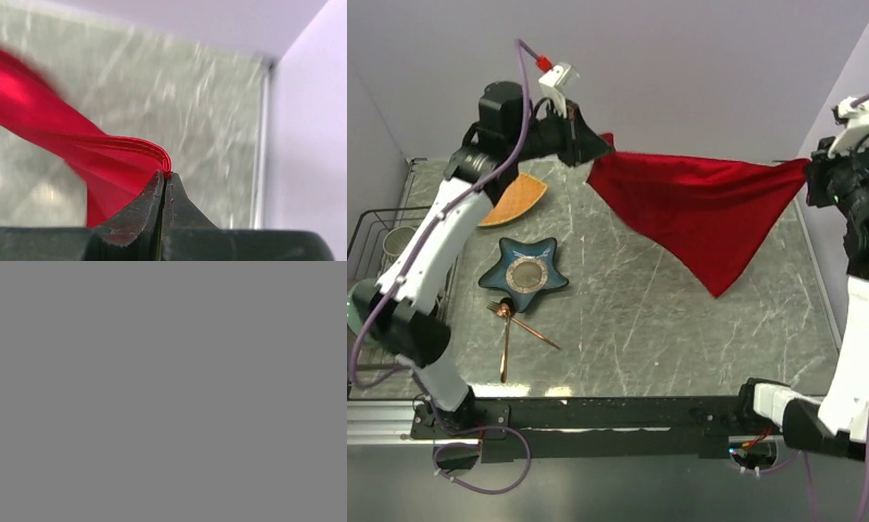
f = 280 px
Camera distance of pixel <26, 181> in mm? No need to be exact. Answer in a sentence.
The camera is separated from pixel <26, 181> by 532 mm.

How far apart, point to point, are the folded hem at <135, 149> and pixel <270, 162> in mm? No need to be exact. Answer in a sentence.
A string stretched from the folded hem at <135, 149> to pixel <270, 162> would measure 539 mm.

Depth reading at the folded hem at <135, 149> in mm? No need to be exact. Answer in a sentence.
From where the picture was taken, the folded hem at <135, 149> is about 135 mm away.

